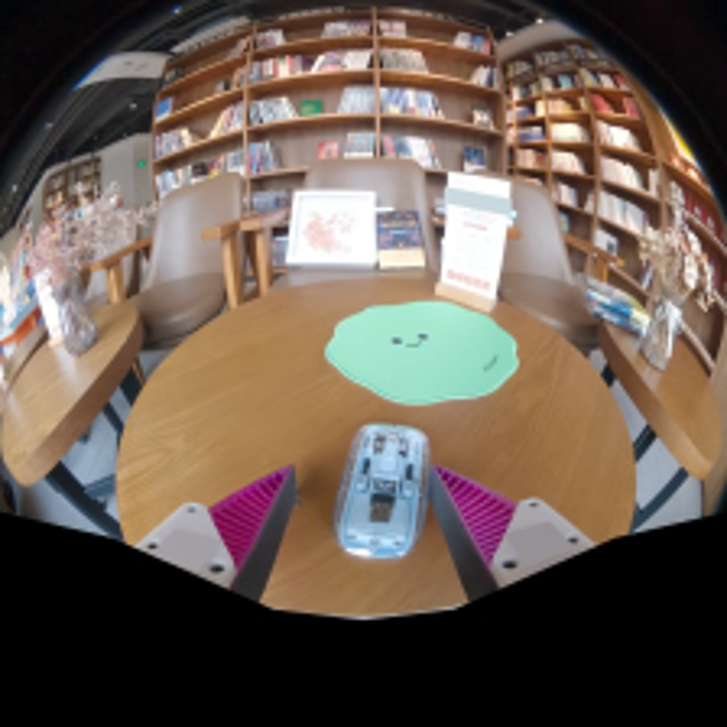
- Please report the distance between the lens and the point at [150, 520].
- 15.0 centimetres
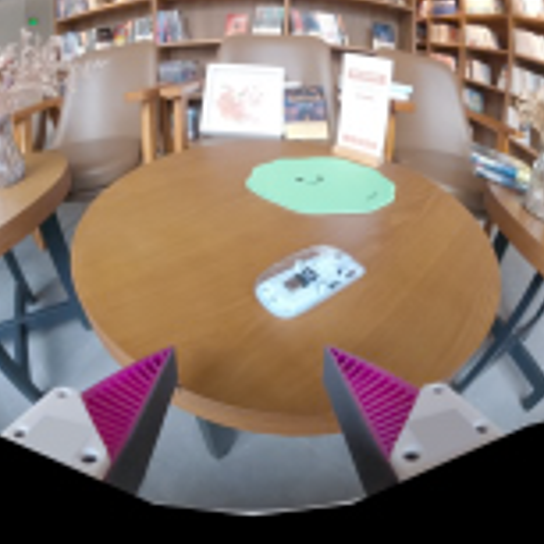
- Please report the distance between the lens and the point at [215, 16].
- 164.4 centimetres
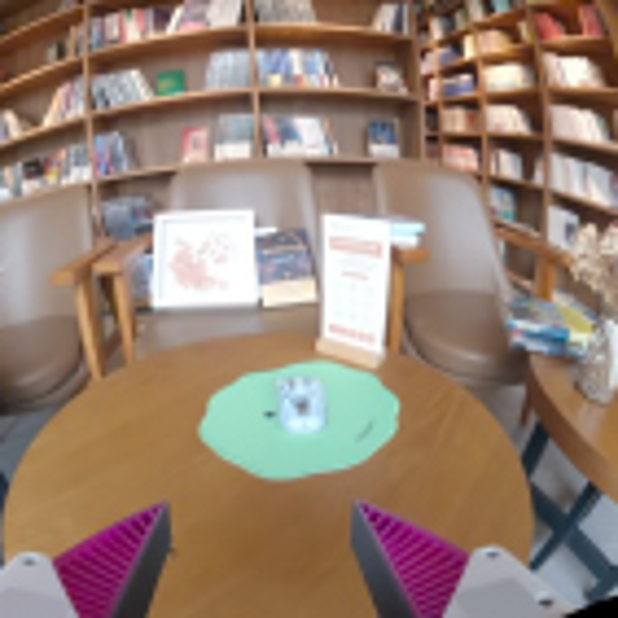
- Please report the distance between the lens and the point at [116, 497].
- 32.2 centimetres
